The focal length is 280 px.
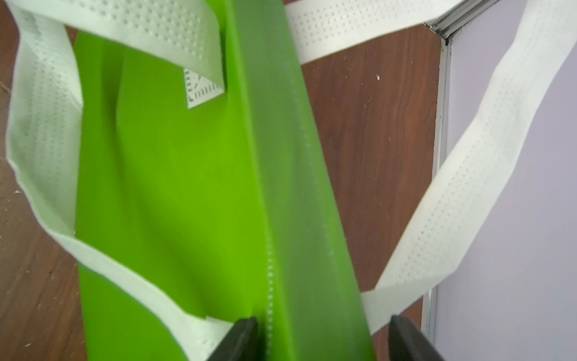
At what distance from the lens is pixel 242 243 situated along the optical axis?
0.100 m

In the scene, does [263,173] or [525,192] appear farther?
[525,192]

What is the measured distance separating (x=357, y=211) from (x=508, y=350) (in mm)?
227

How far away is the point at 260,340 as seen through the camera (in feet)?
0.271

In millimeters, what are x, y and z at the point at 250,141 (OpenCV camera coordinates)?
(-11, -11, 86)

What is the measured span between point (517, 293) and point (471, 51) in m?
0.375

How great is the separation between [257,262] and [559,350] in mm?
366

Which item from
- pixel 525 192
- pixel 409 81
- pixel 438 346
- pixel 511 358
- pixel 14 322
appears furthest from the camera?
pixel 409 81

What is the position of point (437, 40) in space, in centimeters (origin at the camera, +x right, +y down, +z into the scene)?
(31.8, -27.7, 56.3)

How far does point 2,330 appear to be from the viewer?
0.227 m

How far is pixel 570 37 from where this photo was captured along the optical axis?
0.341 ft

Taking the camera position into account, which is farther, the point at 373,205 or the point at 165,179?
the point at 373,205

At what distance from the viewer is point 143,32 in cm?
8.4

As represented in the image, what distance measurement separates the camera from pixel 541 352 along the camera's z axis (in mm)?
278

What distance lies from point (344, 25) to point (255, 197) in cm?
7.6

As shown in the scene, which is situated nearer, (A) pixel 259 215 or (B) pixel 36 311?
(A) pixel 259 215

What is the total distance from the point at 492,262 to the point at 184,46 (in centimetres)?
41.7

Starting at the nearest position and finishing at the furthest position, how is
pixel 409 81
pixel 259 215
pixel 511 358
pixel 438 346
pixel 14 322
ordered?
pixel 259 215
pixel 14 322
pixel 511 358
pixel 438 346
pixel 409 81

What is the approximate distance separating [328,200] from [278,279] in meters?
0.031

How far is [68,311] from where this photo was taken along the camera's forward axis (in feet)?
0.798

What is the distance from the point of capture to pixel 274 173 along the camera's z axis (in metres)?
0.088

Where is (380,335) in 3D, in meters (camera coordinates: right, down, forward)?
(0.126, 0.196, 0.373)

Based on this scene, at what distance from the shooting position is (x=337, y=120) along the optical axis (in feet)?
1.338
